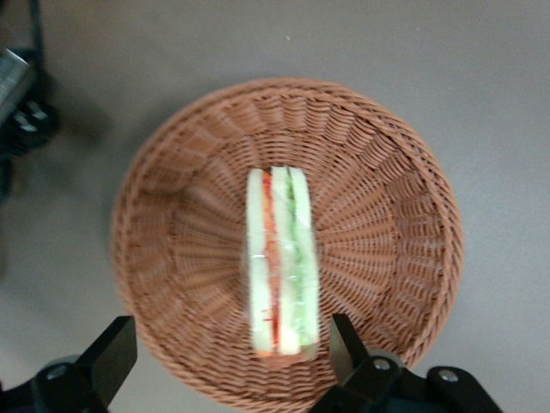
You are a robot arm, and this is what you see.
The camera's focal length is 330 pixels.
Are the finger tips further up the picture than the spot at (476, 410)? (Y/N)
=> Y.
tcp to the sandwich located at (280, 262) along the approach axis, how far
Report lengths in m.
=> 0.074 metres in the pointing direction.
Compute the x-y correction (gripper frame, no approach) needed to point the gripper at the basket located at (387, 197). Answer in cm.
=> It's 11.3 centimetres right and 4.0 centimetres up in the gripper's frame.
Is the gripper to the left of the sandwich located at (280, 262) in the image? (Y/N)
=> Y
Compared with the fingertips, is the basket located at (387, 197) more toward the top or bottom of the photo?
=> The basket located at (387, 197) is closer to the top edge than the fingertips.
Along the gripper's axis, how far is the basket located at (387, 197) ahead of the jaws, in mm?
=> Estimated 149 millimetres.
